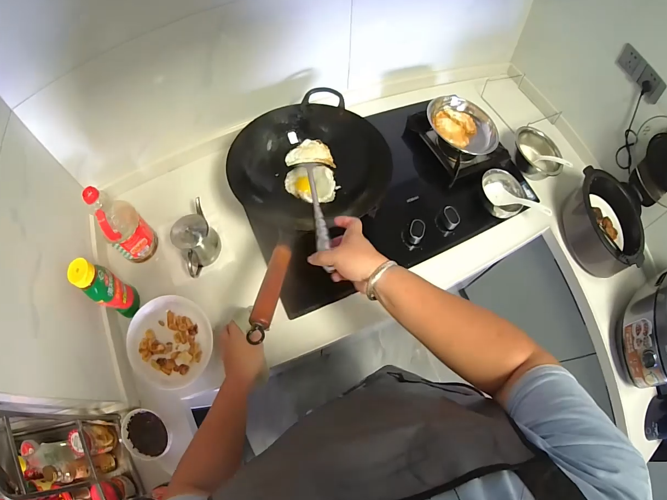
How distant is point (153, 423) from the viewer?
0.542 m

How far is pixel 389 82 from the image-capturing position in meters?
0.966

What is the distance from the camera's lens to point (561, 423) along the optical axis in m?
0.215

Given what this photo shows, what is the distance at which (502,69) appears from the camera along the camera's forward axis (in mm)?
1074

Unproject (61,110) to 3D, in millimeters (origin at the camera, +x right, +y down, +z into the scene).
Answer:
(-612, -340, 541)

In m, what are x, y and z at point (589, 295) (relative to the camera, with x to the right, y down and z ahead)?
(0.742, 0.116, 0.747)

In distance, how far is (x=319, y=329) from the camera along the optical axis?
696 mm

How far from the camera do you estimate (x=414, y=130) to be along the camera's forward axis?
0.896 m

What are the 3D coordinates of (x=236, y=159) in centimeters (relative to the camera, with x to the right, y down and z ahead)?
(-19.7, -19.0, 66.4)

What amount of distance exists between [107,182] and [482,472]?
100.5 centimetres

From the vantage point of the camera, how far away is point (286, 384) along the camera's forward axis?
4.395 feet

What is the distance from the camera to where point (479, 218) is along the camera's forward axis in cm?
83.0

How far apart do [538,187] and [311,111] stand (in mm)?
698

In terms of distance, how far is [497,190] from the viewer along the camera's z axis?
80.9 centimetres

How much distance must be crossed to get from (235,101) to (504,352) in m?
0.787

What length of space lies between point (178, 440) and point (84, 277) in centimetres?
38.1

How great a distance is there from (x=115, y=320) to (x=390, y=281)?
0.666 metres
